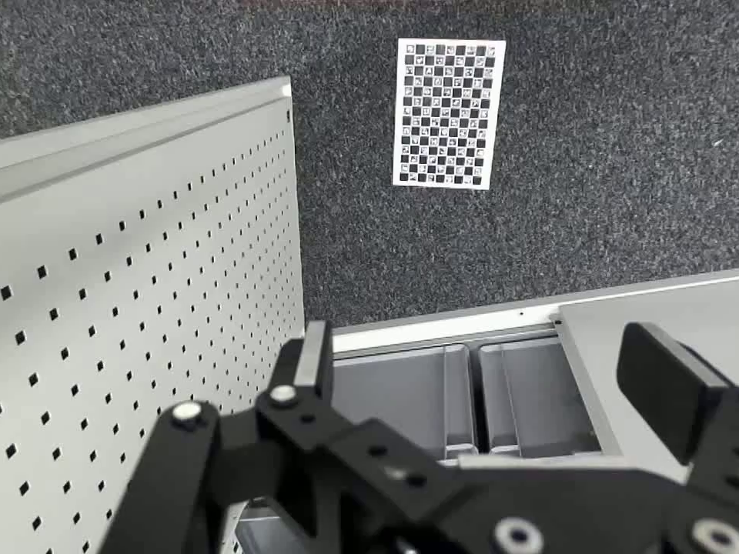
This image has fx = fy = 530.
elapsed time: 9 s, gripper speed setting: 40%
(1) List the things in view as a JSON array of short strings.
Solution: ["checkered board", "perforated light grey panel", "dark speckled carpet", "grey bins", "plain light grey panel", "black gripper"]
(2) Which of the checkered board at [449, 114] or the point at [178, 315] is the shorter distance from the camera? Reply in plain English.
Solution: The point at [178, 315] is closer to the camera.
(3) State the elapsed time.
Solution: The elapsed time is 9 s.
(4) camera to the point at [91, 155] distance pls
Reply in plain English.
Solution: Maybe 49.0 cm.
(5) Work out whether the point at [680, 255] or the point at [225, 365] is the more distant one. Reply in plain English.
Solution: The point at [680, 255] is deeper.
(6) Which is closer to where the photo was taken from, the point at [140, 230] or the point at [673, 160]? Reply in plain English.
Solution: It's the point at [140, 230].
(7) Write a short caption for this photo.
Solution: Gripper above grey bins and a perforated panel
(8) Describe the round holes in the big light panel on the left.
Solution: The holes in that panel are not round; they are square and arranged in rows.
